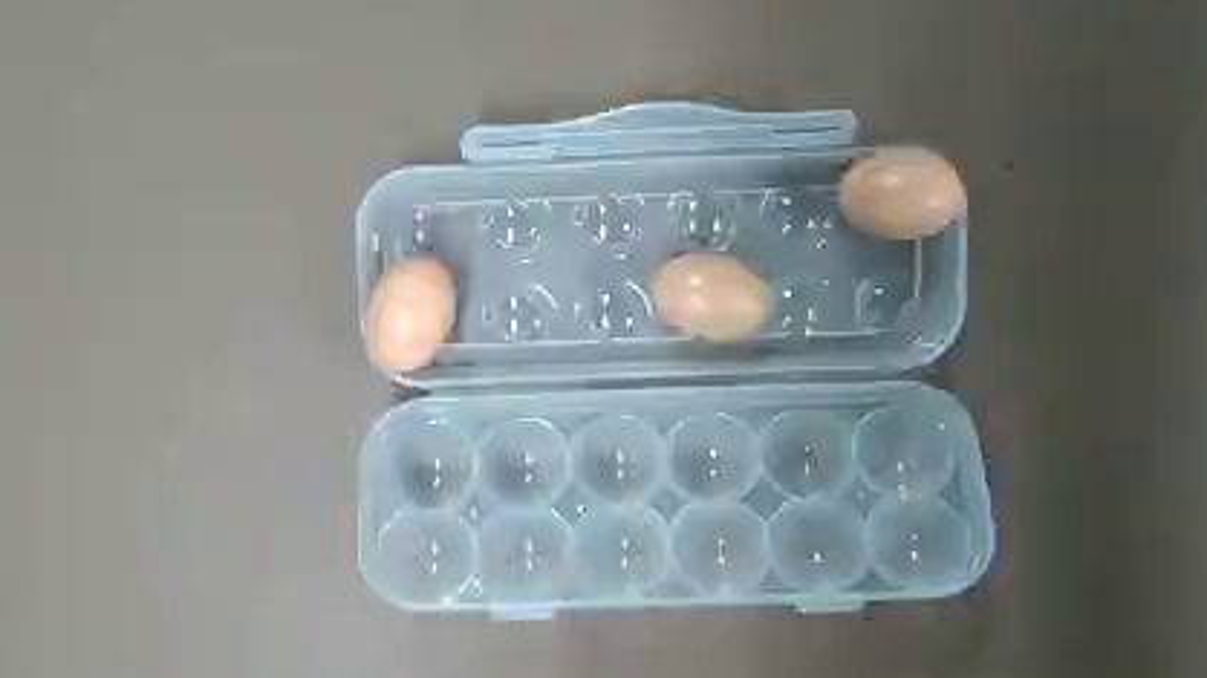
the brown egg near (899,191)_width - 2.2 inches
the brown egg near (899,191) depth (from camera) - 20.7 inches
